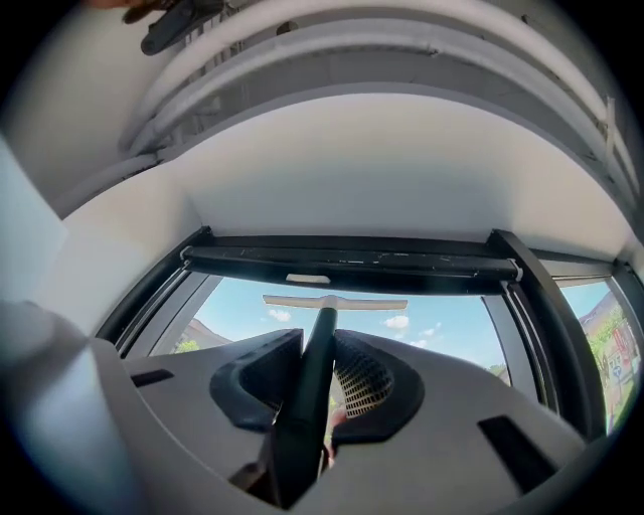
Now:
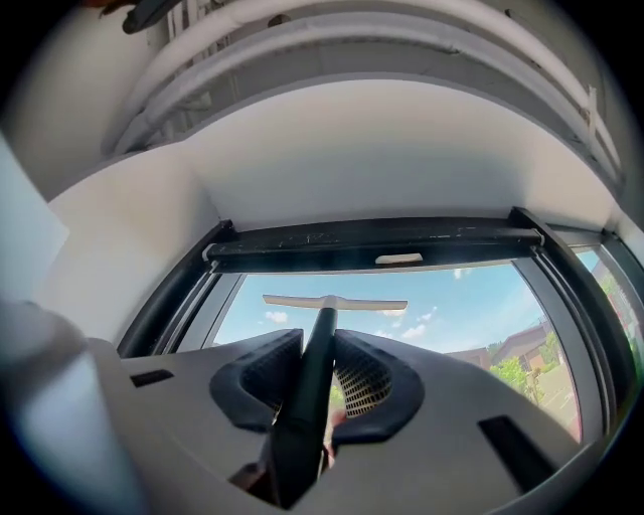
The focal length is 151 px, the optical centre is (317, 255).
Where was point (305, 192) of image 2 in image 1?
[259, 209]
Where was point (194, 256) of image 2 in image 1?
[173, 256]
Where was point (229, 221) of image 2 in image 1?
[208, 227]
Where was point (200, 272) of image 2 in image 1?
[174, 269]
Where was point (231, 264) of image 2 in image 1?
[196, 264]
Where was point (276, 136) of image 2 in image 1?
[234, 161]
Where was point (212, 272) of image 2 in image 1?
[184, 269]
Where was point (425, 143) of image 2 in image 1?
[365, 160]
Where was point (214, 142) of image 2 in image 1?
[194, 163]
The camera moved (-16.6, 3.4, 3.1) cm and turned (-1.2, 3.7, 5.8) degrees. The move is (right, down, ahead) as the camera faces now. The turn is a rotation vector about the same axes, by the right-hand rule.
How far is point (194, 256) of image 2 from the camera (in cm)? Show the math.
Match in image 1: (173, 256)
Lens distortion: too large to triangulate
Depth: about 29.9 cm
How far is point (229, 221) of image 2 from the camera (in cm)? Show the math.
Match in image 1: (208, 227)
Lens distortion: too large to triangulate
Depth: about 41.7 cm
